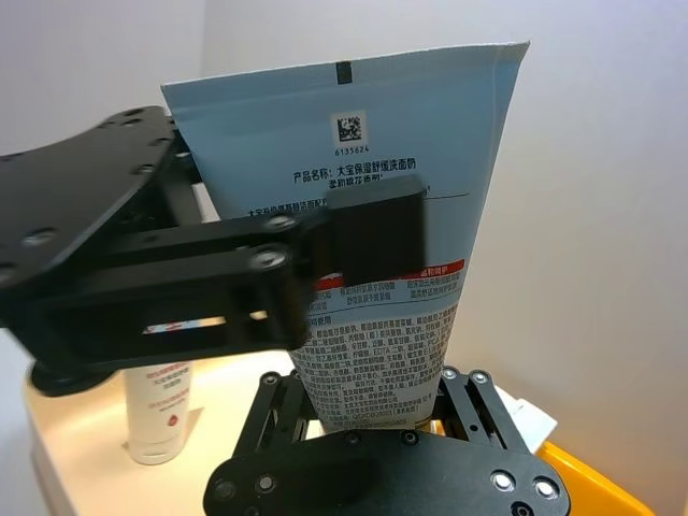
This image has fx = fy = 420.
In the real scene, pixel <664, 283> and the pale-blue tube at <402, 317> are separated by 31 cm, point to point.
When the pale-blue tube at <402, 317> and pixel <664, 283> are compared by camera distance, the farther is pixel <664, 283>.
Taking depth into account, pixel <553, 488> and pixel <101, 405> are 42 cm apart.
